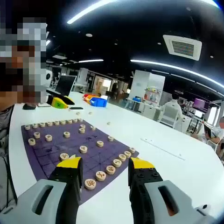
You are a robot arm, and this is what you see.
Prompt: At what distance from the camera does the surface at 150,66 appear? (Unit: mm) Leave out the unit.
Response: 4380

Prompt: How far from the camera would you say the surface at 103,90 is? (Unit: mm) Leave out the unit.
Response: 5521

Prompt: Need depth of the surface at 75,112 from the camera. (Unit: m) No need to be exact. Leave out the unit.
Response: 0.67

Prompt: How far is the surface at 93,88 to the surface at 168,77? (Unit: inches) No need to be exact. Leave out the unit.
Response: 172

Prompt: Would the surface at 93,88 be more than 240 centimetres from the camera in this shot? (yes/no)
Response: Yes

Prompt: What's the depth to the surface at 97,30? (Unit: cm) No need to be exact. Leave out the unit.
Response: 214

